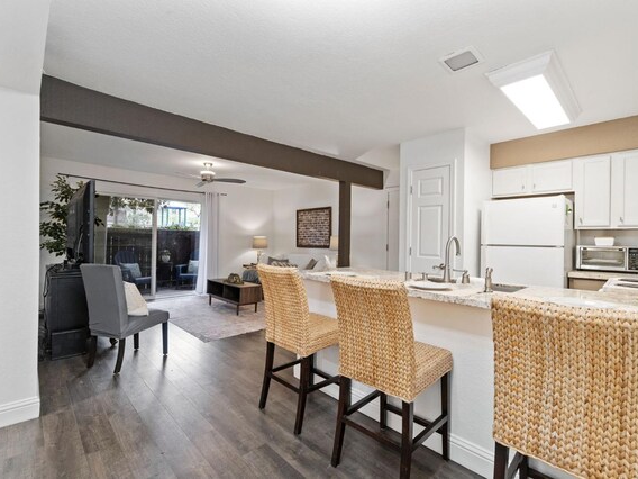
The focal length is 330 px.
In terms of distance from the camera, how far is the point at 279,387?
2737 mm

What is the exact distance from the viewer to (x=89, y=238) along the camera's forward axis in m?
3.27

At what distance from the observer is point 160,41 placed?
2025 millimetres

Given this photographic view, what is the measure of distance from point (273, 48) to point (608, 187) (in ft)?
11.1

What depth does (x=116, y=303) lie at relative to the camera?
2991 mm

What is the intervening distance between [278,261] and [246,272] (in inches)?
34.9

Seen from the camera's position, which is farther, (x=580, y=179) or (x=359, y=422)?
(x=580, y=179)

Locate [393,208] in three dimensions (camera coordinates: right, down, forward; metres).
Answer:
(1.34, -0.55, 5.88)

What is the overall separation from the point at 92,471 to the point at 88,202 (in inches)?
94.1

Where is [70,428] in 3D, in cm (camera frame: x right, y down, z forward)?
(-156, 119, 213)

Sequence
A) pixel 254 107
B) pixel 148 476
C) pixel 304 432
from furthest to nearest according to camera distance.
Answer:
1. pixel 254 107
2. pixel 304 432
3. pixel 148 476

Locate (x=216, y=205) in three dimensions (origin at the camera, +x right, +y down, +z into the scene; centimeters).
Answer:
(-219, -73, 716)

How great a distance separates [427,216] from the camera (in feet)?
12.3

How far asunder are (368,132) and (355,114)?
52 centimetres

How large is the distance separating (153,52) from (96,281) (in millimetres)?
2050

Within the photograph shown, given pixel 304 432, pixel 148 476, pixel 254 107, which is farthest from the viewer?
pixel 254 107

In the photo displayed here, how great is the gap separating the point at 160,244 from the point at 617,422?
708cm

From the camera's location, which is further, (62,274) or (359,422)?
(62,274)

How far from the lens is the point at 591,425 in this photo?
0.96 metres

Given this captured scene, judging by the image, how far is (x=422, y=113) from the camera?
3034 millimetres

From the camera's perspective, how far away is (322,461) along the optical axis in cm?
181

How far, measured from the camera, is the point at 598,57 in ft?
6.81

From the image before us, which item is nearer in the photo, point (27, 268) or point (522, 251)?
point (27, 268)
